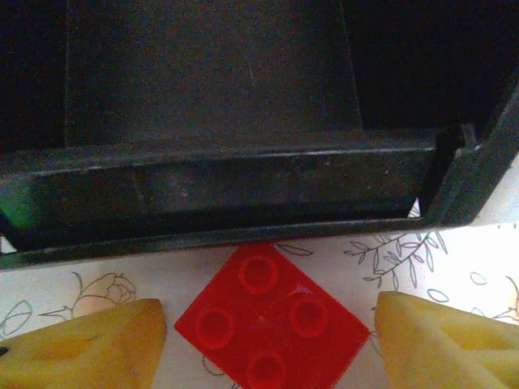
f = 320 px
In gripper coordinates, the offset from the fingertips to the black bin at pixel (228,182) is 0.008 meters to the left, 0.048 meters up and 0.014 meters back.
From the fingertips, the distance to the red brick at pixel (272,317) comes to 0.016 meters.
